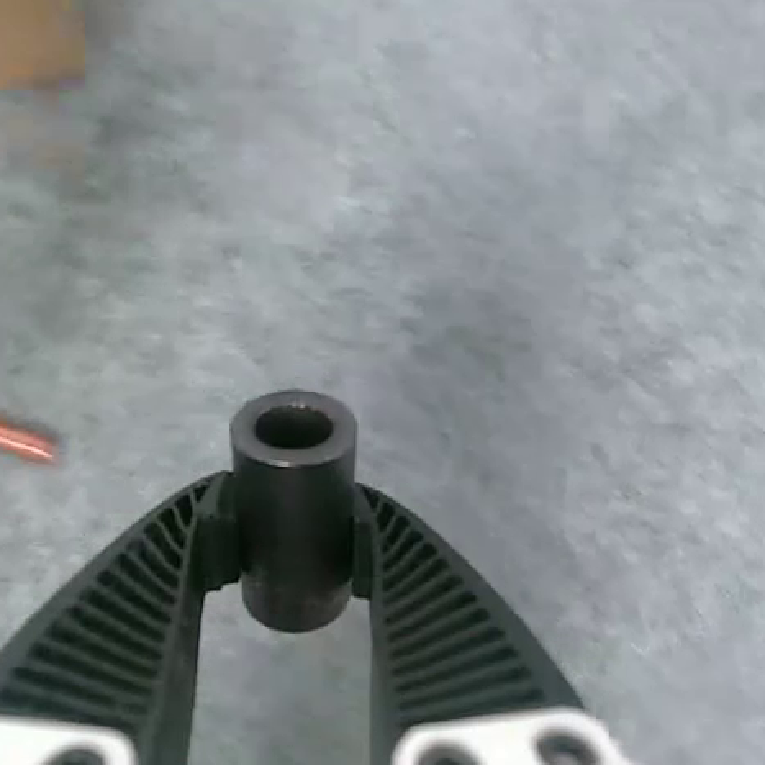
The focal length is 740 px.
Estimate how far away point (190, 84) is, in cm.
28.4
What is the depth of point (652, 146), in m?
0.289
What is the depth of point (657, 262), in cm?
27.9
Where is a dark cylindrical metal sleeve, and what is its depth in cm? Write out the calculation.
Position in the image: (282, 592)
Endpoints: (294, 390), (294, 631)
Apparent size = 631 - 390 = 241 px
Real size ~ 4.1 cm
Distance = focal length * real size / apparent size = 740 * 4.1 / 241 = 12.6 cm
